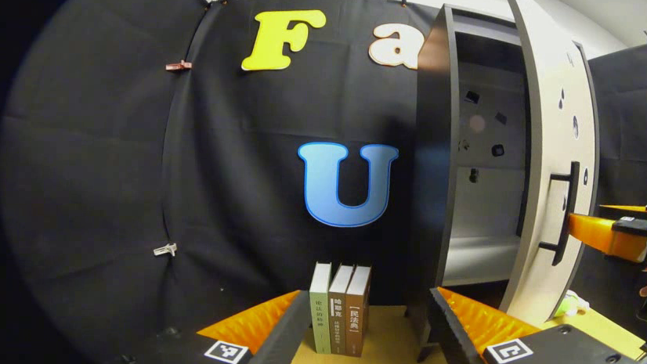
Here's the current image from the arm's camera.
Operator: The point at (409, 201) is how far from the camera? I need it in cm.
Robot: 81.9 centimetres
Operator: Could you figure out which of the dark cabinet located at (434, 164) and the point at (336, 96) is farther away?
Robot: the point at (336, 96)
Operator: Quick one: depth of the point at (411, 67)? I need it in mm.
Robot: 784 millimetres
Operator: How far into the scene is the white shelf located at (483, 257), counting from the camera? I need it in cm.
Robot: 50.1 centimetres
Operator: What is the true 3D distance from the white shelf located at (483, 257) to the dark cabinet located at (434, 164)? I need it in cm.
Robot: 30.6 centimetres
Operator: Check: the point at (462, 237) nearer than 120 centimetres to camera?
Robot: yes
